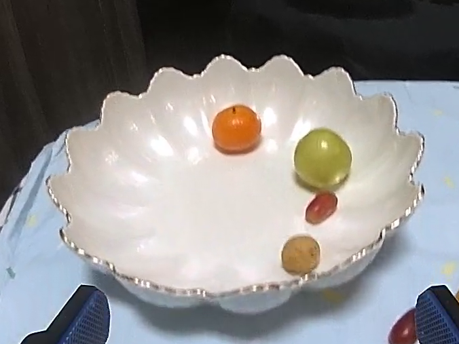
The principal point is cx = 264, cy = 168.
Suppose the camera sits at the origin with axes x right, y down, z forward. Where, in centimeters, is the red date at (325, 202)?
4.9, 2.1, 32.0

